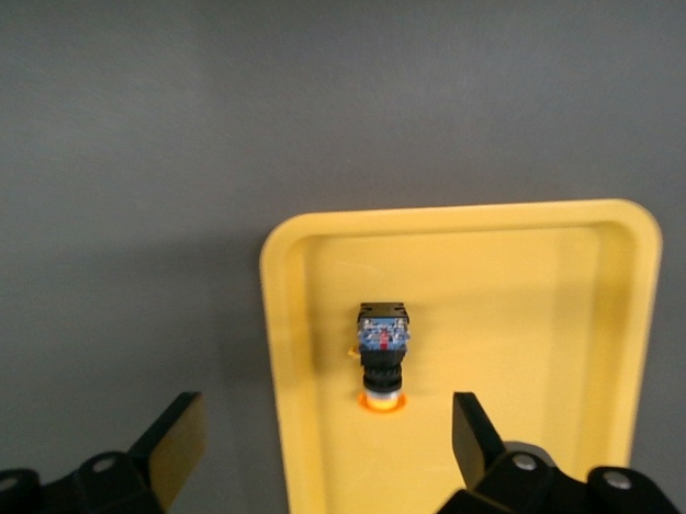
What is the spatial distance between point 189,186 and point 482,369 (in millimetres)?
263

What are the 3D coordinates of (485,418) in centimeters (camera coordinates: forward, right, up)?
(12.9, 4.4, -4.9)

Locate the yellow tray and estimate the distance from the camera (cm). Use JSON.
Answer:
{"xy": [290, 322], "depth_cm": 30.4}

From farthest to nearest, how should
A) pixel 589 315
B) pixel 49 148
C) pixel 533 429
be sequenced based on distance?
pixel 533 429 → pixel 589 315 → pixel 49 148

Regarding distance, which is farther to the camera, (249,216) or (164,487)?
(249,216)

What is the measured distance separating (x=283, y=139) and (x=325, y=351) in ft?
0.533

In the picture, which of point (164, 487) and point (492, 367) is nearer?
point (164, 487)

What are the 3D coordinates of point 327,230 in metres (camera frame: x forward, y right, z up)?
(0.277, -0.010, 0.017)

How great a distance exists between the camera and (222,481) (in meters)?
0.374

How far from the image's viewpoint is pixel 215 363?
0.341 meters

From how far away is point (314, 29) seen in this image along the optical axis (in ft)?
0.890

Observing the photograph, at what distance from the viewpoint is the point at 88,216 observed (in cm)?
31.1

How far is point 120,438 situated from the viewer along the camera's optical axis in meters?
0.364

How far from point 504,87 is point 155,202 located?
254mm

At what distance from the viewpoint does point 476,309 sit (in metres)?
0.320

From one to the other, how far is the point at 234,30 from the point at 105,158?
4.97 inches

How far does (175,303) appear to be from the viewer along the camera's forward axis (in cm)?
32.8

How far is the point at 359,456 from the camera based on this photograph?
36.1cm
